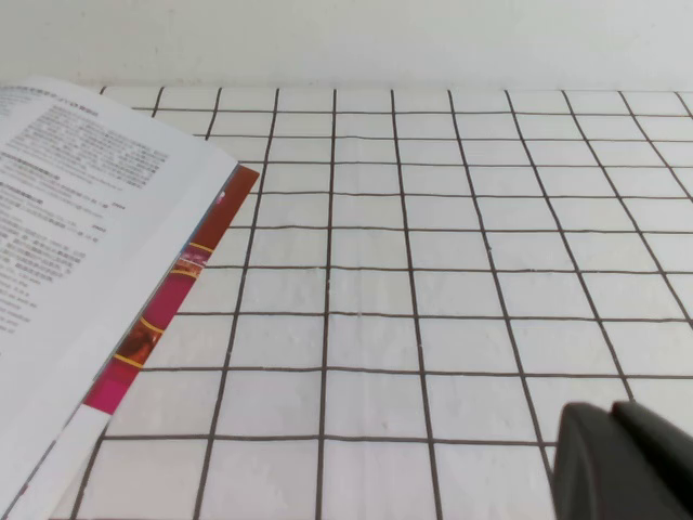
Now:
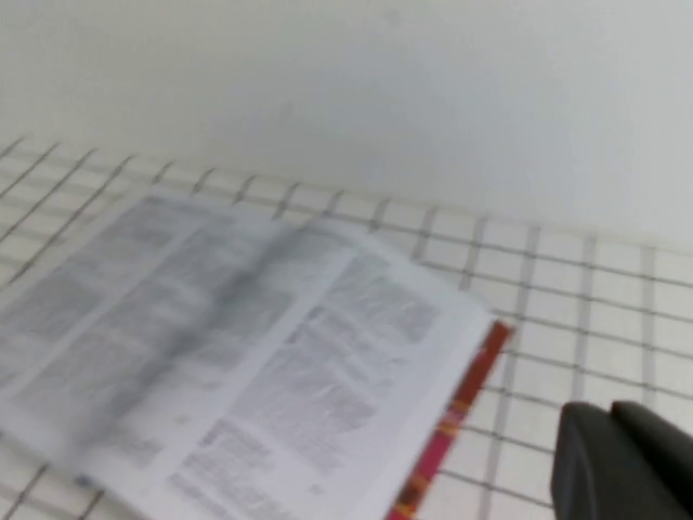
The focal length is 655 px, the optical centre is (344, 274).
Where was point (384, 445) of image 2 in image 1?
[100, 291]
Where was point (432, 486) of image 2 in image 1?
[169, 329]
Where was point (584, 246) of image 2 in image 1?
[332, 97]
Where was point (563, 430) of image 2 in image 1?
on the gripper
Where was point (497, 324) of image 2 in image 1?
[241, 167]
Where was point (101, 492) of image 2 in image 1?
out of view
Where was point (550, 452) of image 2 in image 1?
[310, 270]
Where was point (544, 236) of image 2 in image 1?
[287, 91]
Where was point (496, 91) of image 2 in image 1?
out of view
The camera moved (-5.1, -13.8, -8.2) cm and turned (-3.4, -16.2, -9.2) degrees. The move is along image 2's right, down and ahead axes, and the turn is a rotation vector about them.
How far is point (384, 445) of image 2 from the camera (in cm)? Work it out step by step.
Same point in image 1: (100, 291)
Lens distortion: small
Without the rotation = (100, 291) rotated by (3.4, 16.2, 9.2) degrees = (298, 230)
Shift in y = 230 - 445 = -215 px
Pixels from centre = 230 - 274 = -44 px
Depth = (focal length × move down - pixels from centre × move ahead) / shift = (655 × (-13.8) - (-44) × (-8.2)) / (-215) = (-9039 - 360.8) / (-215) = -9399.8 / (-215) = 43.7 cm
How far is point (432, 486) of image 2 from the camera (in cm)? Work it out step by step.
Same point in image 1: (169, 329)
Lens distortion: small
Without the rotation = (169, 329) rotated by (3.4, 16.2, 9.2) degrees = (354, 276)
Shift in y = 276 - 486 = -210 px
Pixels from centre = 276 - 274 = 2 px
Depth = (focal length × move down - pixels from centre × move ahead) / shift = (655 × (-13.8) - 2 × (-8.2)) / (-210) = (-9039 - (-16.4)) / (-210) = -9022.6 / (-210) = 43.0 cm
